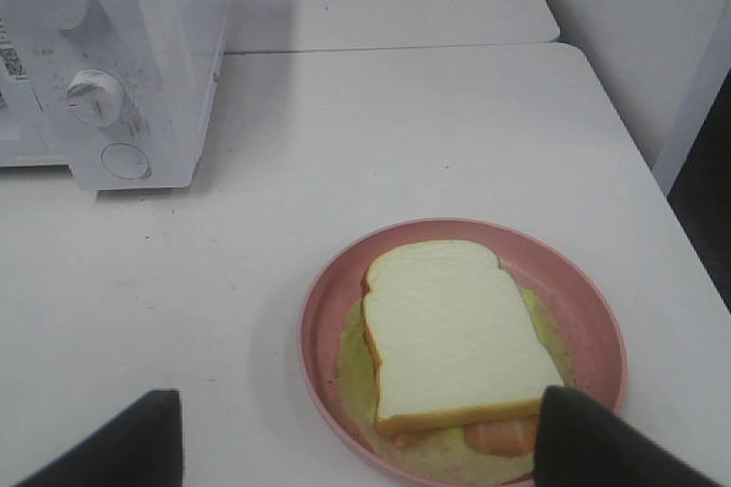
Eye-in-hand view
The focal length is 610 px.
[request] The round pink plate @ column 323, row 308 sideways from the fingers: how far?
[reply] left by 0.019 meters
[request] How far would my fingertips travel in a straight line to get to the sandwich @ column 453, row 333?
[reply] 0.261 meters
